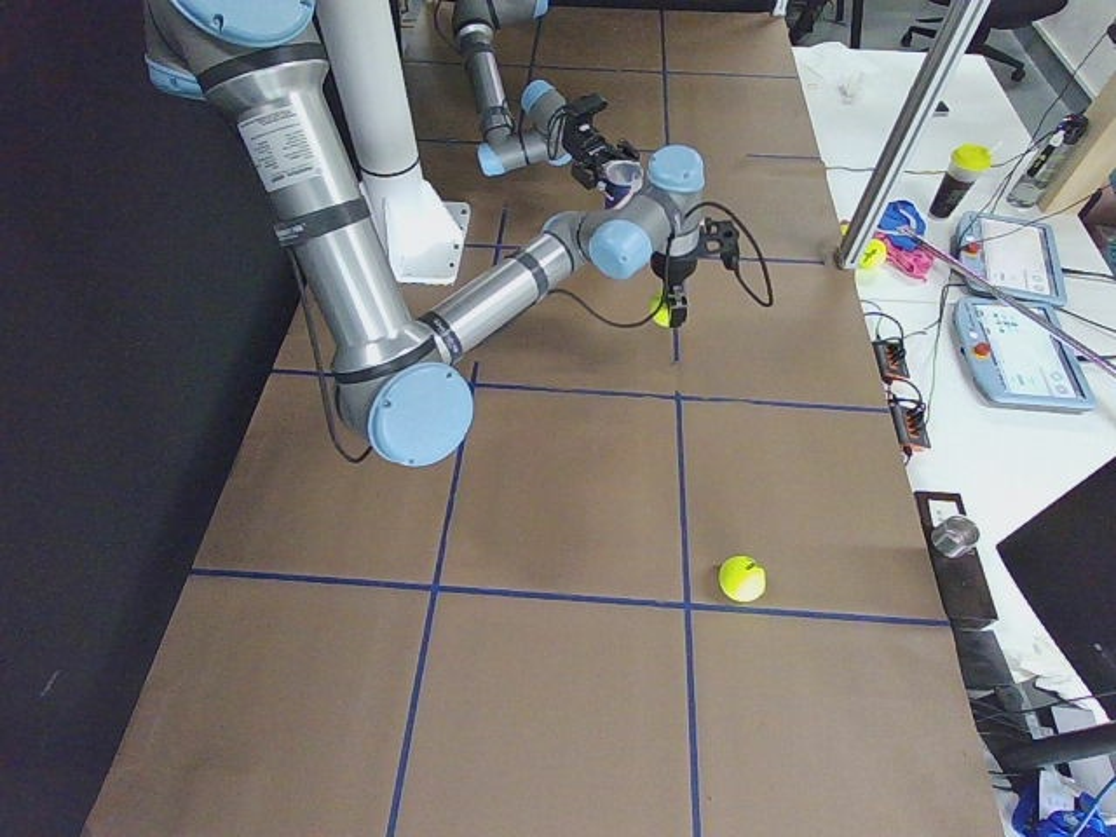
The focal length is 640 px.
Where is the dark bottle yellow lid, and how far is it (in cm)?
(966, 161), 155.9 cm
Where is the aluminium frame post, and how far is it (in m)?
(857, 238), 1.363 m
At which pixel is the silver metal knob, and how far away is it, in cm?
(956, 536), 108.7 cm
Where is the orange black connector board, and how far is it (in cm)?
(907, 407), 129.7 cm
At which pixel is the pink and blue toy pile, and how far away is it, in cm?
(902, 224), 167.1 cm
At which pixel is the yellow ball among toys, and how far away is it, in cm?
(876, 253), 154.5 cm
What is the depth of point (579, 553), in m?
1.059
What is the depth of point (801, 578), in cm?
103.4
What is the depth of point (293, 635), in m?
0.982
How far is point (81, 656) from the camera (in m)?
0.942
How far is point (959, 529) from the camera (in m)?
1.095
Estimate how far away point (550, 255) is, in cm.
92.4
